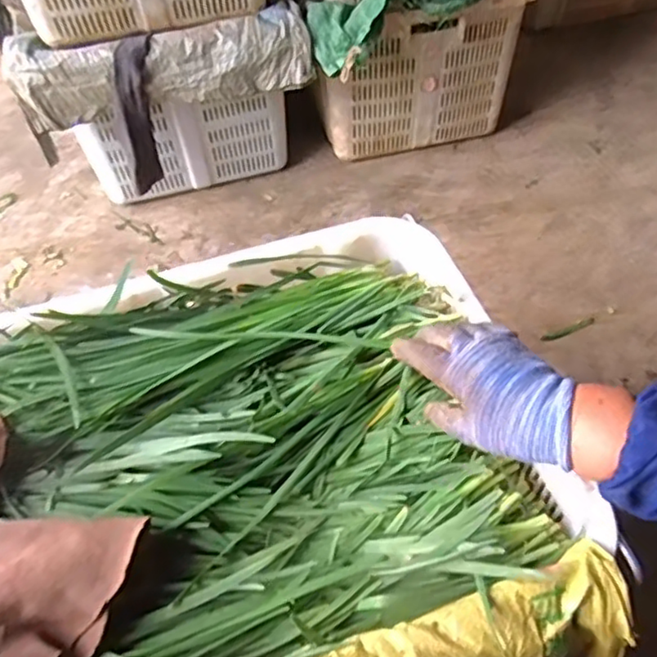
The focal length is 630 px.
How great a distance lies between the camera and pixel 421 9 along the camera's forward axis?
3.723ft

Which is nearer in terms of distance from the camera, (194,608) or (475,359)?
(475,359)

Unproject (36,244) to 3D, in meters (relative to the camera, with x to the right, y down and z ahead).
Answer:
(-0.605, -0.175, 1.336)

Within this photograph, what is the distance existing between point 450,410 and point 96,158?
1058mm

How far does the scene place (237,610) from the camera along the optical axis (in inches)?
21.17

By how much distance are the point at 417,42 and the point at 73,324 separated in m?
0.872

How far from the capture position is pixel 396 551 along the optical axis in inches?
21.56

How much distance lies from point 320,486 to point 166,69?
0.827 metres

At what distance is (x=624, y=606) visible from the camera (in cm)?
49.0

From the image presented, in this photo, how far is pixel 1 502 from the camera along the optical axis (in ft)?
1.914

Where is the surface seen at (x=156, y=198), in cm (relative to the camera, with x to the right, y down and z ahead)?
(-37.7, -28.5, 140.1)

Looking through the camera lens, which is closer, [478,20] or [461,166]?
[478,20]

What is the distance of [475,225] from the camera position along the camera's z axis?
50.92 inches

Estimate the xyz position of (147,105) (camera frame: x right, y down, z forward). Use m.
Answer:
(-0.327, -0.404, 1.150)

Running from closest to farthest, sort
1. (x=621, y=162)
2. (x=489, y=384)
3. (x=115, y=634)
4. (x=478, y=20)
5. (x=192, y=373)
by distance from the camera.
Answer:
1. (x=489, y=384)
2. (x=115, y=634)
3. (x=192, y=373)
4. (x=478, y=20)
5. (x=621, y=162)

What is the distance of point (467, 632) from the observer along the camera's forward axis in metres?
0.474

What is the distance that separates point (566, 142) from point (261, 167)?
71.1 cm

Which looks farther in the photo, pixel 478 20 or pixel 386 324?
pixel 478 20

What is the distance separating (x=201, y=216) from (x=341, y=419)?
834mm

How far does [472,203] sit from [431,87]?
0.261 meters

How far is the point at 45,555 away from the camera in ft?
1.691

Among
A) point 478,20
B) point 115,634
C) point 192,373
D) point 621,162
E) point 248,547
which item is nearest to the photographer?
point 115,634

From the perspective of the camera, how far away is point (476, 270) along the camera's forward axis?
3.974 ft
